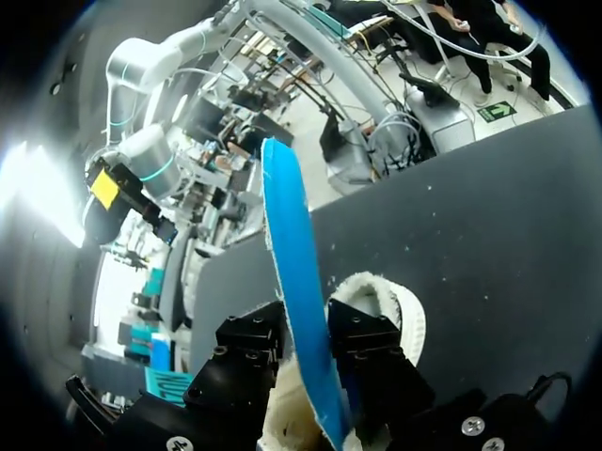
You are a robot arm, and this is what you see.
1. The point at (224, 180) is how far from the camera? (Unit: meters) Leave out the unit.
1.98
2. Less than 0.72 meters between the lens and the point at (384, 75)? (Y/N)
N
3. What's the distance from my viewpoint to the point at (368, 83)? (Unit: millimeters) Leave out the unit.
636
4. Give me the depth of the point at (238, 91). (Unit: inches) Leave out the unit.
112
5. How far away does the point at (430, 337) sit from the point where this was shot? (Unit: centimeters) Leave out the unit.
12
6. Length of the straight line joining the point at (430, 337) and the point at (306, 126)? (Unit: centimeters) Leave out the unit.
243
